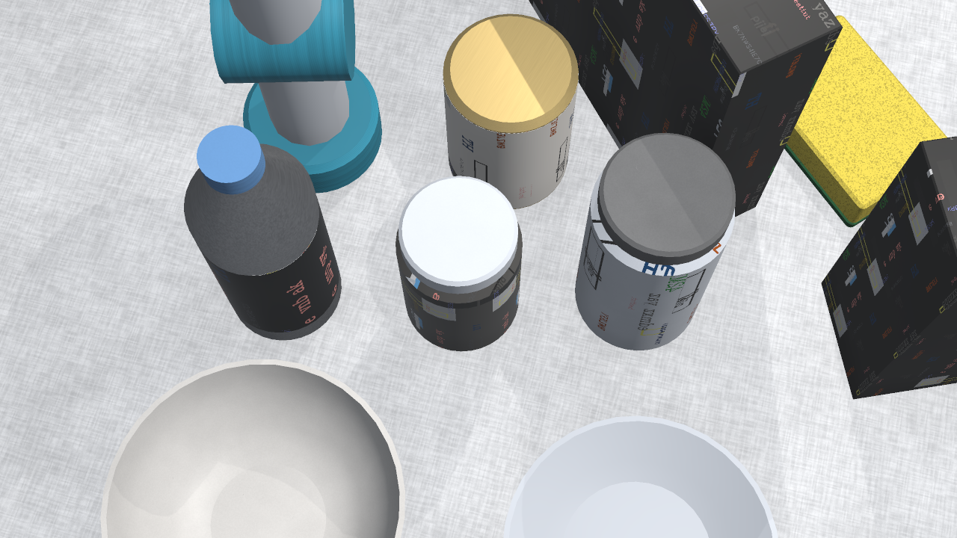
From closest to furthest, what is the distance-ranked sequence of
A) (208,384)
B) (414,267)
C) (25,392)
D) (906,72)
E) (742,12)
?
(742,12) → (414,267) → (208,384) → (25,392) → (906,72)

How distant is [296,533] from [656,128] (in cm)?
30.2

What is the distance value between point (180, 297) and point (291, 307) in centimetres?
9.5

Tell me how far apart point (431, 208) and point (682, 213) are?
0.429 feet

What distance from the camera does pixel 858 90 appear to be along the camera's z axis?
0.772m

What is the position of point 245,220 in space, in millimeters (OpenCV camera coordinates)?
(-113, -23, 616)

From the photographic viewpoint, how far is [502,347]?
0.747 m

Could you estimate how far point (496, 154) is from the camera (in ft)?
2.315

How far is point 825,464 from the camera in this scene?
0.721 meters

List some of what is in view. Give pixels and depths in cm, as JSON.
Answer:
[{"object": "sponge", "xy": [857, 128], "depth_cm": 76.3}]

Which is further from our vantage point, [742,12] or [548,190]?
[548,190]

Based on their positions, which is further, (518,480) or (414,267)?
(518,480)

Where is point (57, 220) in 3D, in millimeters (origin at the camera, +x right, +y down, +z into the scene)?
(-258, -30, 779)

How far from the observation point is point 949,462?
721 mm

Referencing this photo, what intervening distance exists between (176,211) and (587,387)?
0.895ft

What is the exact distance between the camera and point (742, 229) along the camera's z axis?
0.773m

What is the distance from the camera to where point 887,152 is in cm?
75.7

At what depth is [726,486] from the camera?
2.296ft
